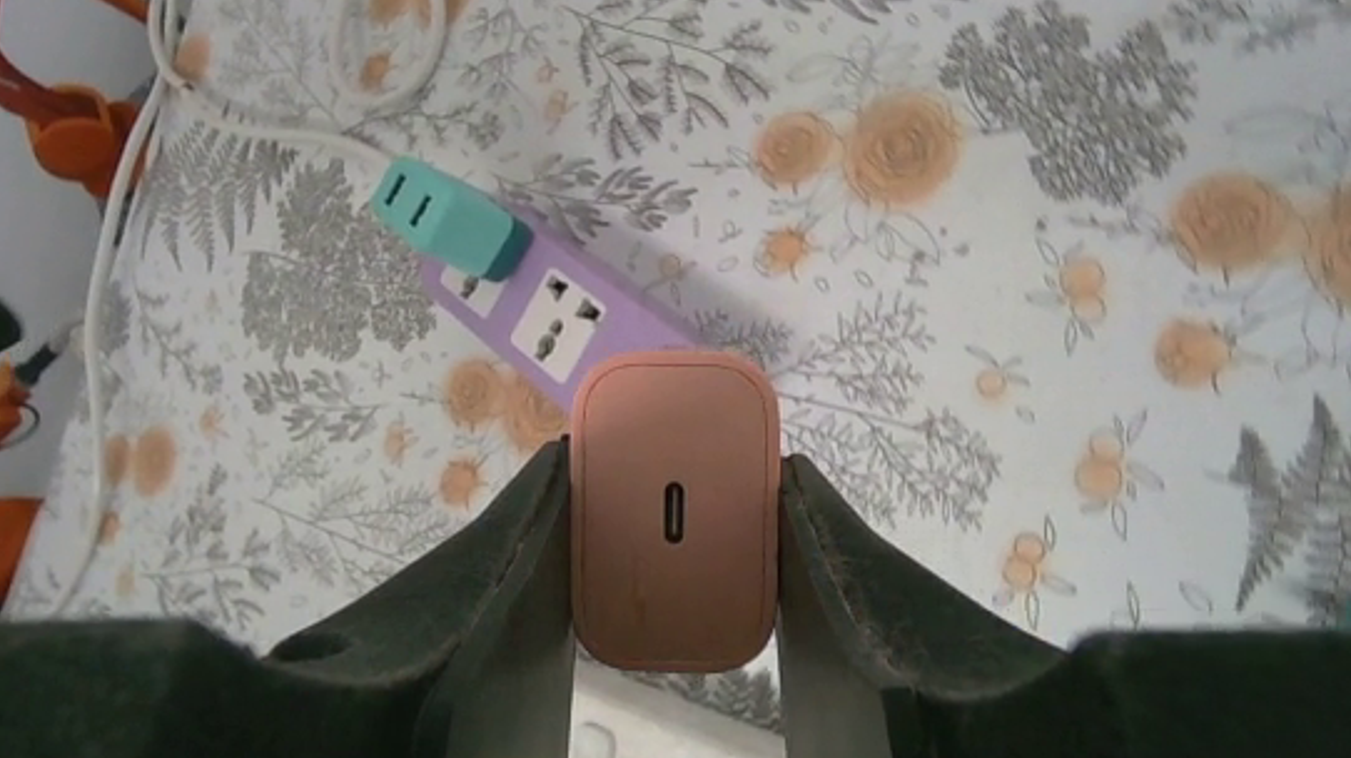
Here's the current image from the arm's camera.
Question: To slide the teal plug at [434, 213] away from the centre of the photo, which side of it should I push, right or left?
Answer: right

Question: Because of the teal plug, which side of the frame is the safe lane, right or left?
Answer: right

